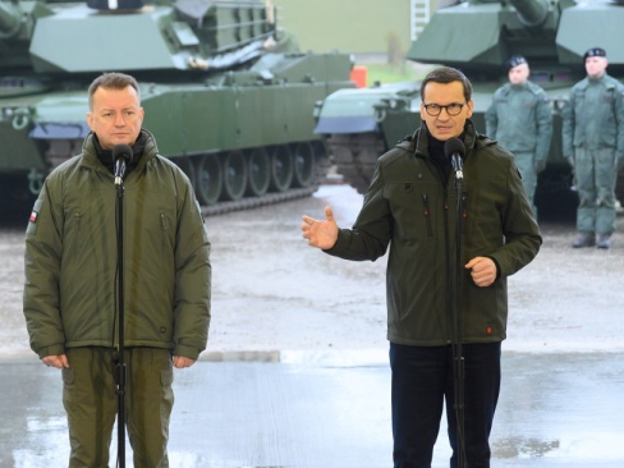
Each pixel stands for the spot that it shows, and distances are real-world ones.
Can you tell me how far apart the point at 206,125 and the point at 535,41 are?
3.66m

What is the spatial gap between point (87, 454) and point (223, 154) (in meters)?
14.9

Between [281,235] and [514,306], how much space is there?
17.7 ft

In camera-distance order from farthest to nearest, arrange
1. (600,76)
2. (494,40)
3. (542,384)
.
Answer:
(494,40), (600,76), (542,384)

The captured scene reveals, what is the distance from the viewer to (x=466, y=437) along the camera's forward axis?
18.7 feet

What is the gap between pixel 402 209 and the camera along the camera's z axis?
5.65 meters

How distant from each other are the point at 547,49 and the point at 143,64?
4.39m

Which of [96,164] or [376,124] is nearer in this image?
[96,164]

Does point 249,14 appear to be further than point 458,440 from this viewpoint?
Yes

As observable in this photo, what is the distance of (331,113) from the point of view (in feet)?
58.9

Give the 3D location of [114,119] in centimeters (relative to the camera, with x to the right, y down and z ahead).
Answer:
(-62, -36, 546)

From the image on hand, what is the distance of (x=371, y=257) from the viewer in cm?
582

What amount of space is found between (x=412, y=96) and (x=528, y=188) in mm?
2258

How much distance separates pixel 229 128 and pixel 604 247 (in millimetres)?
5424

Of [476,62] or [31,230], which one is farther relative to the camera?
[476,62]

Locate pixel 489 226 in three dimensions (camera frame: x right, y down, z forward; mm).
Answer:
(573, -23, 5672)

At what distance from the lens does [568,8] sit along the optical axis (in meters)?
18.6

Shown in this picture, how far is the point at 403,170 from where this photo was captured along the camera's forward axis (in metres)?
5.68

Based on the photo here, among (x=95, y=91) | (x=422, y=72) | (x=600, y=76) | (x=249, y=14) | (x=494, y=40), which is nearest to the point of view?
(x=95, y=91)

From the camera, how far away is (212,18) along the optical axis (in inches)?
805

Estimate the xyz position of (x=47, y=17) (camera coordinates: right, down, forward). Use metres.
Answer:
(-2.95, -2.43, 19.32)

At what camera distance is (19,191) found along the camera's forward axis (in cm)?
2021

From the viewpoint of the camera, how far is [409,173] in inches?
223
